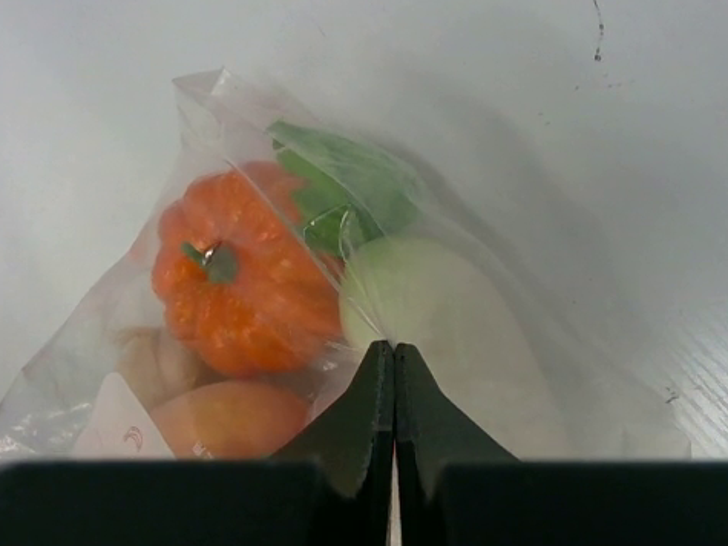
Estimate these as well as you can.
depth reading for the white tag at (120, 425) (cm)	20.2
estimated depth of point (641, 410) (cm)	20.0
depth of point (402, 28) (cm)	24.7
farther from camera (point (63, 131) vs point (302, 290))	point (63, 131)
